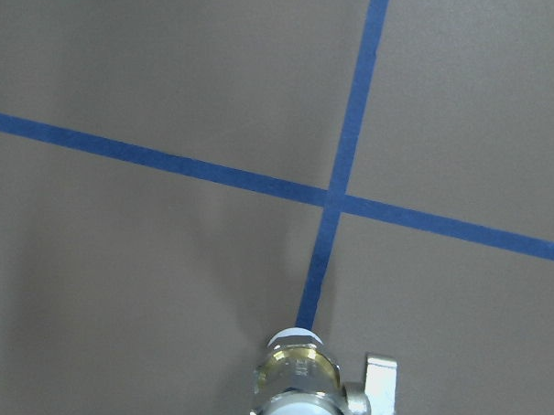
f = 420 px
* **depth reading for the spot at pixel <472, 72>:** 23.6 cm
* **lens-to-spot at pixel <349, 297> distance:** 24.3 cm
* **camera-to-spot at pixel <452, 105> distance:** 23.7 cm
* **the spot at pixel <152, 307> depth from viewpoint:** 24.3 cm
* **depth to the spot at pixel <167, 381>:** 24.6 cm
